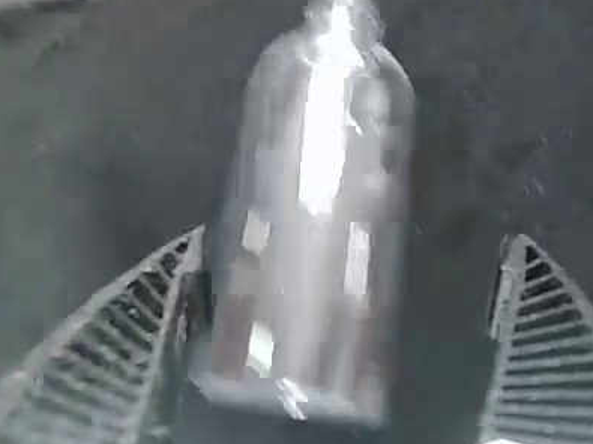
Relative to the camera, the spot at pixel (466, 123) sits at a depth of 0.194 m.
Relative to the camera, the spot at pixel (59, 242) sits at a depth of 0.223 m.
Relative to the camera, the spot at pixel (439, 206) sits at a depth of 0.192 m.
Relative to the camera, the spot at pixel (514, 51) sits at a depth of 0.194 m.
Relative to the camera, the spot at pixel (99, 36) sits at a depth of 0.237 m.
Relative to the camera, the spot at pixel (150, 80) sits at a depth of 0.227 m.
